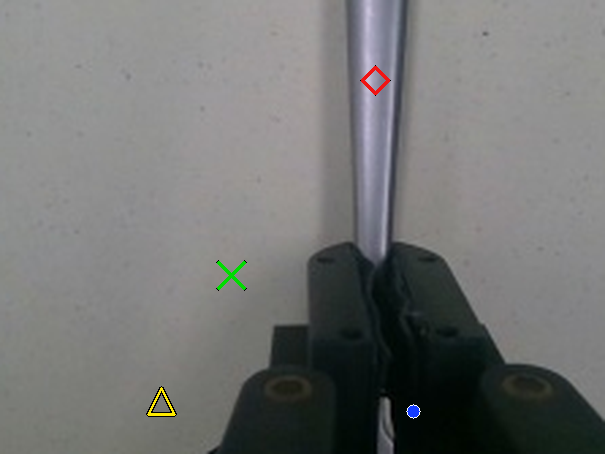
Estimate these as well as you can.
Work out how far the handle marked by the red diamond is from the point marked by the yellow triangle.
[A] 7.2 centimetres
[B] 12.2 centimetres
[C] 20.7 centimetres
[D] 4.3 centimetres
A
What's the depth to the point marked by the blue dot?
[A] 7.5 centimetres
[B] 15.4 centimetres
A
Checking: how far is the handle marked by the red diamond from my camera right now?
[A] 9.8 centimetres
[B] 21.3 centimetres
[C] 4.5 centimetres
A
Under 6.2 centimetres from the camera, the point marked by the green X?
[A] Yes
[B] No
B
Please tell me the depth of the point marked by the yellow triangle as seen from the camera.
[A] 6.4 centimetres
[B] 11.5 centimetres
B
